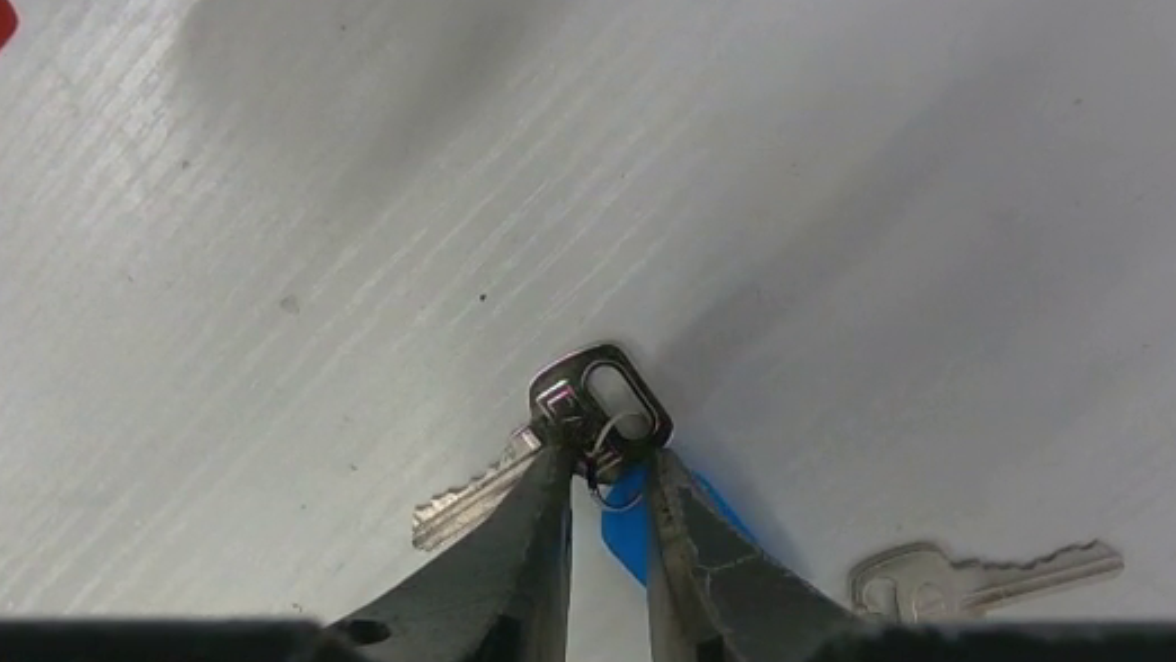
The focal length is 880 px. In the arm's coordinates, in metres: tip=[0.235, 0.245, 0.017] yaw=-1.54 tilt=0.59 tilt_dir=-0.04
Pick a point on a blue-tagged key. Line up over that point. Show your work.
Blue-tagged key: at (602, 392)
Going straight down, the gripper lands at: (607, 451)
Offset right in the picture ≈ -0.001 m
Offset up in the picture ≈ 0.011 m
Picture right, in the arm's axes = (cos(yaw), sin(yaw)) = (cos(-1.54), sin(-1.54)) = (0.031, -1.000)
Picture up, in the arm's axes = (-sin(yaw), cos(yaw)) = (1.000, 0.031)
Move = offset right · picture right + offset up · picture up = -0.001 · (0.031, -1.000) + 0.011 · (1.000, 0.031) = (0.011, 0.001) m
Target = tip + move = (0.235, 0.245) + (0.011, 0.001) = (0.246, 0.246) m
Distance to move = √(0.011² + 0.001²) = 0.011 m
Lined up before moving (within 0.02 m)? 0.011 < 0.02, so yes
